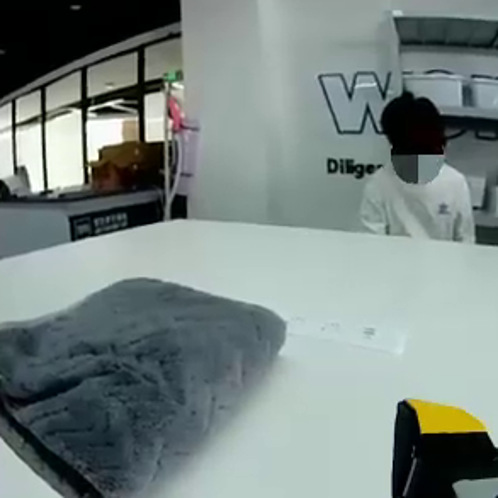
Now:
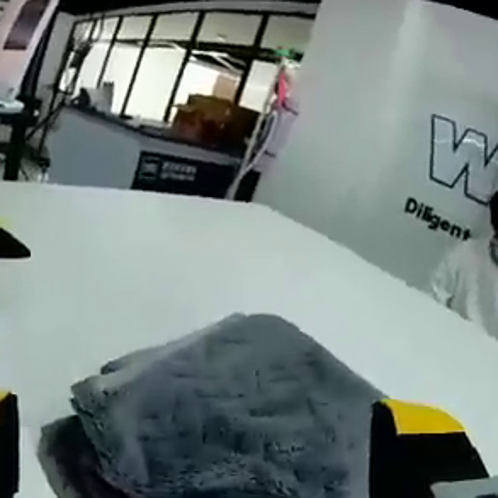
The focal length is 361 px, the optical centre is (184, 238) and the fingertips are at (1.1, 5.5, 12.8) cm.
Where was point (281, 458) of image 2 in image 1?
[124, 350]
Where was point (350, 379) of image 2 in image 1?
[200, 298]
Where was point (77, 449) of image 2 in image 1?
[1, 391]
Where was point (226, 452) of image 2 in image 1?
[85, 356]
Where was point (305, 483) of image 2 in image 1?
[143, 362]
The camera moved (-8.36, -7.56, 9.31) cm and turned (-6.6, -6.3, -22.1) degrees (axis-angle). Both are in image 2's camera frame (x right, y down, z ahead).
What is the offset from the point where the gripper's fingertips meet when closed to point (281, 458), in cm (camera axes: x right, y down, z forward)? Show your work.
Same point in image 1: (124, 350)
Lens distortion: too large to triangulate
Depth ≈ 15.0 cm
Right of the camera ≈ 4.8 cm
Down from the camera ≈ 10.9 cm
Offset = (right, down, depth) - fingertips = (4.8, 10.9, 15.0) - (1.1, 5.5, 12.8) = (3.7, 5.4, 2.2) cm
If I closed now, would that point be between the fingertips? no
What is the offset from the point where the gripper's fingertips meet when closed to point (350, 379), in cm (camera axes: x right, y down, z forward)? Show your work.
Same point in image 1: (200, 298)
Lens distortion: too large to triangulate
Depth ≈ 22.2 cm
Right of the camera ≈ 11.8 cm
Down from the camera ≈ 10.0 cm
Offset = (right, down, depth) - fingertips = (11.8, 10.0, 22.2) - (1.1, 5.5, 12.8) = (10.7, 4.5, 9.4) cm
If I closed now, would that point be between the fingertips? no
